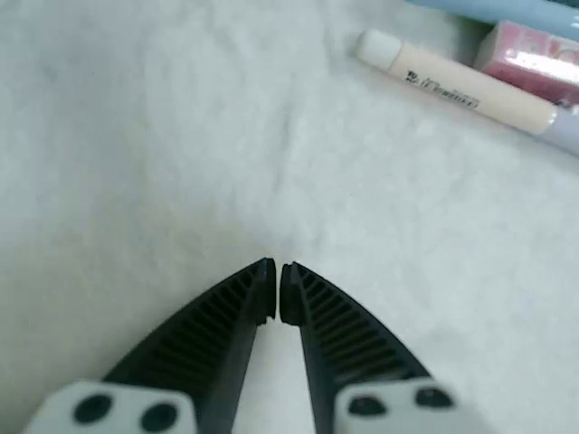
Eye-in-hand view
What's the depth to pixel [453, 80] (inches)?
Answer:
6 inches
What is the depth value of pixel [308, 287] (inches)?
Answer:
5 inches
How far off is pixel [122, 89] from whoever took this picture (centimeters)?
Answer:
15 centimeters
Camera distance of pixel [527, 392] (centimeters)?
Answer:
14 centimeters
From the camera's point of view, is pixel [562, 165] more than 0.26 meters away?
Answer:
No
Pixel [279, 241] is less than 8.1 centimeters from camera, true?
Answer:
No
